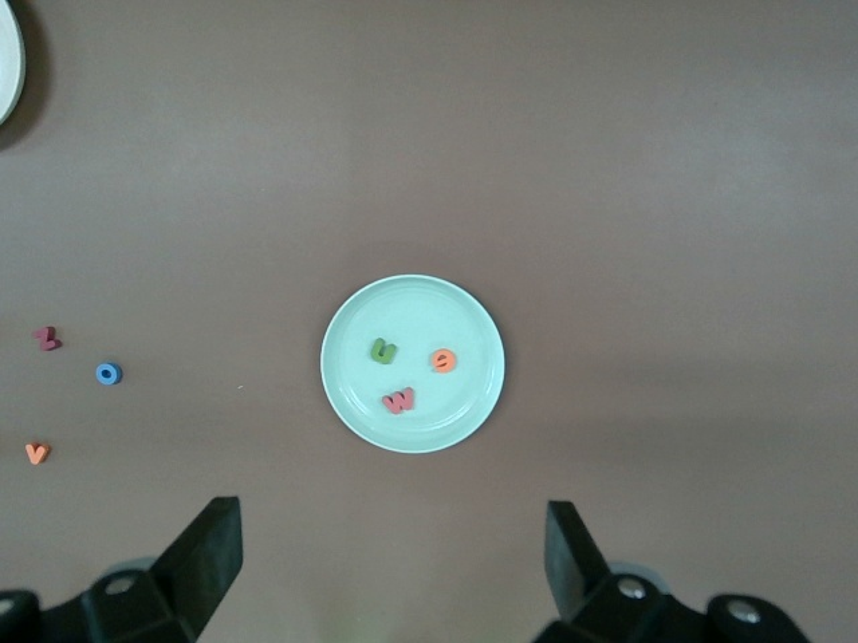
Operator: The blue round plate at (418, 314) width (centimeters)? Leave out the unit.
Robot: 19.8
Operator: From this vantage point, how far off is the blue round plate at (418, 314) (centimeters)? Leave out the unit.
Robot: 56.6
